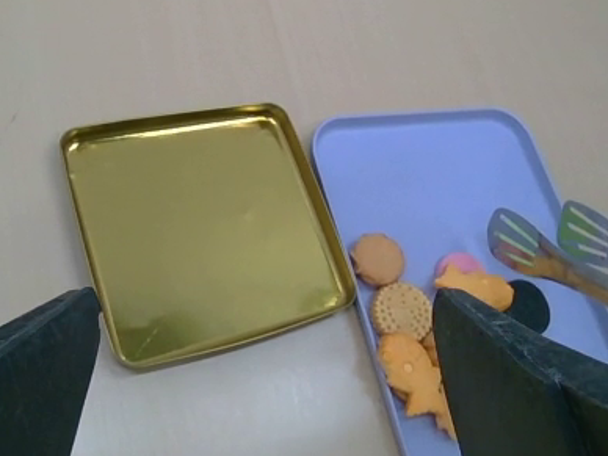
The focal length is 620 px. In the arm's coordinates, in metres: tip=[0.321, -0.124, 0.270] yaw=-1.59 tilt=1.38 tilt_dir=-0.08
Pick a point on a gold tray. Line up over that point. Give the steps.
Gold tray: at (213, 246)
Spot straight below the gripper: (156, 451)
Error right in the image: about 0.025 m
Error up in the image: about 0.137 m
Image right, in the arm's axes = (cos(yaw), sin(yaw)) = (cos(-1.59), sin(-1.59)) = (-0.019, -1.000)
Image up, in the arm's axes = (-sin(yaw), cos(yaw)) = (1.000, -0.019)
Move = error right * image right + error up * image up = 0.025 * (-0.019, -1.000) + 0.137 * (1.000, -0.019) = (0.137, -0.028) m
Target = tip + move = (0.321, -0.124) + (0.137, -0.028) = (0.458, -0.152) m
Distance to move = sqrt(0.137^2 + (-0.028)^2) = 0.140 m
Lined up already (within 0.02 m)? 0.140 >= 0.02, so no
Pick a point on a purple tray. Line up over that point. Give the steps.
Purple tray: at (422, 177)
Spot straight below the gripper: (156, 451)
Error right in the image: about 0.196 m
Error up in the image: about 0.224 m
Image right, in the arm's axes = (cos(yaw), sin(yaw)) = (cos(-1.59), sin(-1.59)) = (-0.019, -1.000)
Image up, in the arm's axes = (-sin(yaw), cos(yaw)) = (1.000, -0.019)
Move = error right * image right + error up * image up = 0.196 * (-0.019, -1.000) + 0.224 * (1.000, -0.019) = (0.220, -0.200) m
Target = tip + move = (0.321, -0.124) + (0.220, -0.200) = (0.541, -0.324) m
Distance to move = sqrt(0.220^2 + (-0.200)^2) = 0.297 m
Lined up already (within 0.02 m)? 0.297 >= 0.02, so no
